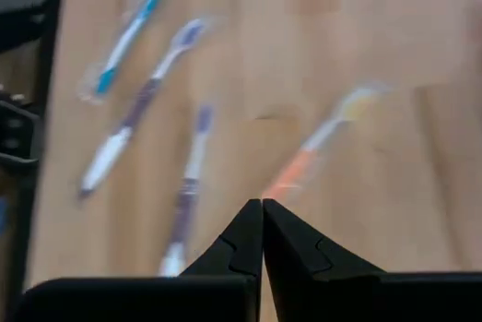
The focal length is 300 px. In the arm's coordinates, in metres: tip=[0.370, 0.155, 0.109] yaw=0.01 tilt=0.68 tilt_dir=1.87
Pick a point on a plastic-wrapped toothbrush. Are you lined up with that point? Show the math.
Plastic-wrapped toothbrush: at (172, 264)
Spot straight below the gripper: (288, 233)
Gap right in the picture ≈ -0.090 m
Gap up in the picture ≈ -0.022 m
Picture right, in the arm's axes = (cos(yaw), sin(yaw)) = (cos(0.01), sin(0.01)) = (1.000, 0.010)
Picture up, in the arm's axes = (-sin(yaw), cos(yaw)) = (-0.010, 1.000)
Move = gap right · picture right + gap up · picture up = -0.090 · (1.000, 0.010) + (-0.022) · (-0.010, 1.000) = (-0.090, -0.023) m
Target = tip + move = (0.370, 0.155) + (-0.090, -0.023) = (0.280, 0.132) m
Distance to move = √((-0.090)² + (-0.023)²) = 0.093 m
Lined up (within 0.02 m)? 0.093 ≥ 0.02, so no
